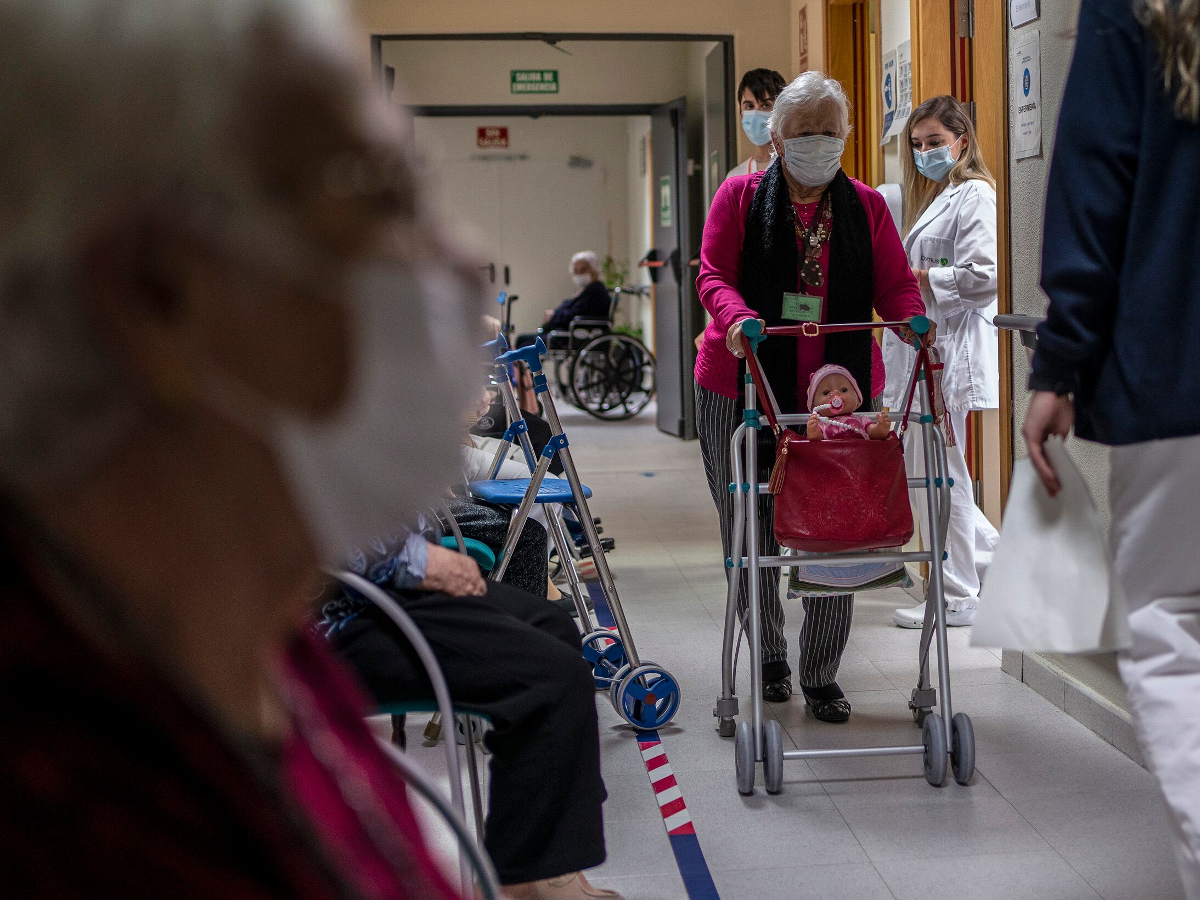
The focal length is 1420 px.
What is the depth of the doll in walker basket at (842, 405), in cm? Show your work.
Endpoints: (805, 431), (891, 431)
Actual size ~ 18.9 cm
Apparent size = 891 - 805 = 86 px
Depth = focal length * actual size / apparent size = 1420 * 18.9 / 86 = 312.1 cm
